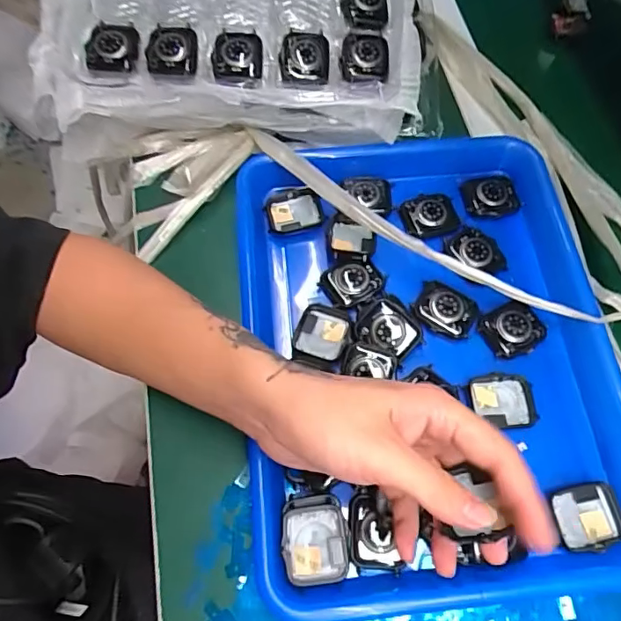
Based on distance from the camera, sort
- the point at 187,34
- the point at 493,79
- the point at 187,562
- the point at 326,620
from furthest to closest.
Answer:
the point at 493,79
the point at 187,34
the point at 187,562
the point at 326,620

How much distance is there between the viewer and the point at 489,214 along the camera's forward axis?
1.350 feet

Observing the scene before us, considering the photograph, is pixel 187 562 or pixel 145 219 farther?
pixel 145 219

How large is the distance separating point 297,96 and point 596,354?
291mm

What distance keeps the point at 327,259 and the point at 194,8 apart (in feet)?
0.769

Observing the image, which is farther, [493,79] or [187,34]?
[493,79]

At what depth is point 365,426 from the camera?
23.9cm

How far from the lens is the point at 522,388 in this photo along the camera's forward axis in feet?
1.155

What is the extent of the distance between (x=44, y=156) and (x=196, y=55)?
47.98 inches

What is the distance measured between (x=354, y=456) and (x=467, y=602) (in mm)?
132

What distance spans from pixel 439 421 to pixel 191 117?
31.1 centimetres

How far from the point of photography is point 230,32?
41.6 centimetres

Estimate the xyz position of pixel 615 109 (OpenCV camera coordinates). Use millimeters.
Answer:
(547, -360, 907)

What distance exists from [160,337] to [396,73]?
0.271 meters

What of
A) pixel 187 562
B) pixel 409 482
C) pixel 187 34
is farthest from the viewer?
pixel 187 34

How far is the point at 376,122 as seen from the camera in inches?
15.94

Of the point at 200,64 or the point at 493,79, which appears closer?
the point at 200,64

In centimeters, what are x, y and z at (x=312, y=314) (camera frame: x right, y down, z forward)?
(0.2, 0.3, 37.8)

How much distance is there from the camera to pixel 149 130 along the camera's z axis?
1.401 feet

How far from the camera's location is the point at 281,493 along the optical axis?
32.0 cm

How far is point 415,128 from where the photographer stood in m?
0.412

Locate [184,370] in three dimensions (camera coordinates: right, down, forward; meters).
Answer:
(-0.074, 0.035, 0.297)

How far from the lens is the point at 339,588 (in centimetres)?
29.5
